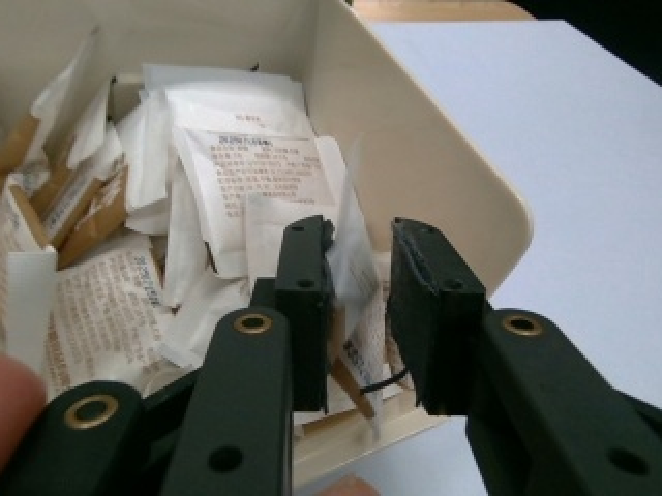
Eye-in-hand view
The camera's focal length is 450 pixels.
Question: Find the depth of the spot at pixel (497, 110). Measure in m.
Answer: 0.367 metres

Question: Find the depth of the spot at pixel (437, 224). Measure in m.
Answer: 0.136 metres

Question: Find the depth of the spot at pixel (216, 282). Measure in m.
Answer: 0.129 metres

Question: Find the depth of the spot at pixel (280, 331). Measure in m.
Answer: 0.068 metres

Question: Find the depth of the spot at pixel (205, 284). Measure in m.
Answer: 0.128 metres

